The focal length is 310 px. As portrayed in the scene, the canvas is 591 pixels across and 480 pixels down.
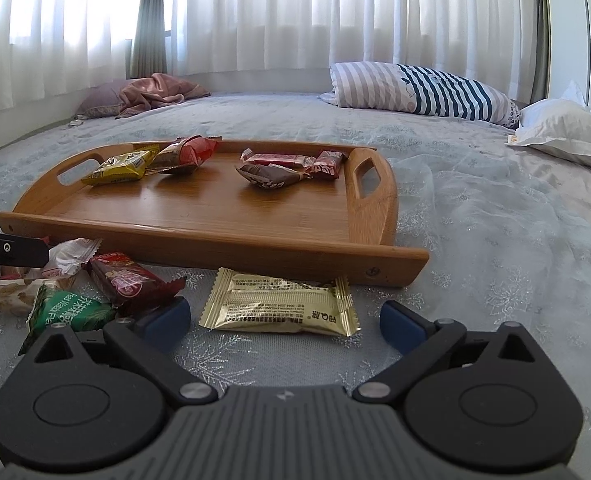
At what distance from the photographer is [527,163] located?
51.1 cm

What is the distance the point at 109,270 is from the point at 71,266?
0.114ft

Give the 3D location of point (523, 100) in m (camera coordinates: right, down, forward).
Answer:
(1.357, -0.805, 1.292)

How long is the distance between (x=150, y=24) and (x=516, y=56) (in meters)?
2.107

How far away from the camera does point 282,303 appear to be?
0.477 ft

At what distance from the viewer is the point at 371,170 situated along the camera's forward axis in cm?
32.3

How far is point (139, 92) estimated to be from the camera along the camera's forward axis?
1002 mm

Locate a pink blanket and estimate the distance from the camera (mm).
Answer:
(154,95), 1033 mm

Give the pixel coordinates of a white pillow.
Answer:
(565, 132)

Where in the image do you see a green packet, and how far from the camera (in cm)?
[66, 312], 10.5 cm

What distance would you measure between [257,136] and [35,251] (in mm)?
428

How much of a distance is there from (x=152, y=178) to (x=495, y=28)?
1.898 metres

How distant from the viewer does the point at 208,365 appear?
0.399ft

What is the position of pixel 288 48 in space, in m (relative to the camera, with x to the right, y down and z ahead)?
(-0.031, -1.044, 1.439)

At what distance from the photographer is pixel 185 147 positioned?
299 millimetres

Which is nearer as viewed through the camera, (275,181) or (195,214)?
(195,214)

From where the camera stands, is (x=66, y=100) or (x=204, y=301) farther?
(x=66, y=100)

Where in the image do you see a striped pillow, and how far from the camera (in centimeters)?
(421, 89), 106.9 centimeters

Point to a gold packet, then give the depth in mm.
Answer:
[284,306], 143 mm

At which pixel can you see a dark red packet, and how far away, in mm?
(130, 282), 128 mm

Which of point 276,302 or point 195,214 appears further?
point 195,214

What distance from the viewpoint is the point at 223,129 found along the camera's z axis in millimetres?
571

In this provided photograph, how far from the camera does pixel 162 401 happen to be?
51 mm
